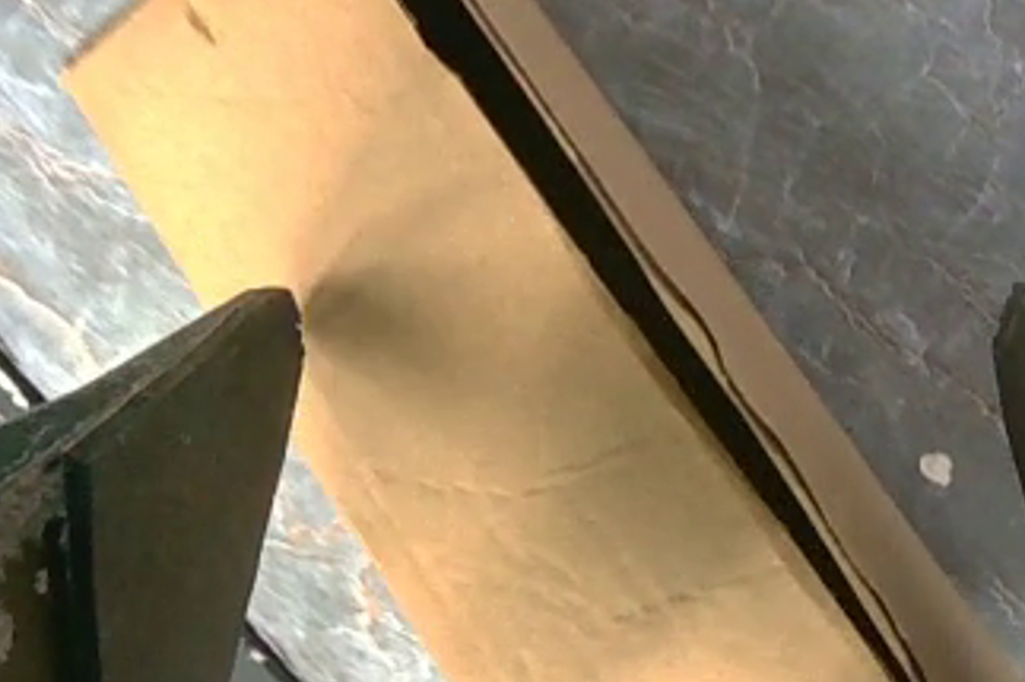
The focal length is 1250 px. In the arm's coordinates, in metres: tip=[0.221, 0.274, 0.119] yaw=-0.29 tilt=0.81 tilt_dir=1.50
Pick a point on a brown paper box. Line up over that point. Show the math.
Brown paper box: pixel (661, 578)
Spot straight below the gripper: (642, 318)
Gap right in the image ≈ 0.004 m
Gap up in the image ≈ -0.029 m
Image right, in the arm's axes = (cos(yaw), sin(yaw)) = (cos(-0.29), sin(-0.29)) = (0.958, -0.286)
Image up, in the arm's axes = (-sin(yaw), cos(yaw)) = (0.286, 0.958)
Move = gap right × image right + gap up × image up = 0.004 × (0.958, -0.286) + (-0.029) × (0.286, 0.958) = (-0.004, -0.029) m
New position = tip + move = (0.221, 0.274) + (-0.004, -0.029) = (0.217, 0.245) m
Length of the move = √((-0.004)² + (-0.029)²) = 0.029 m
Already lined up (within 0.02 m)? 0.029 ≥ 0.02, so no
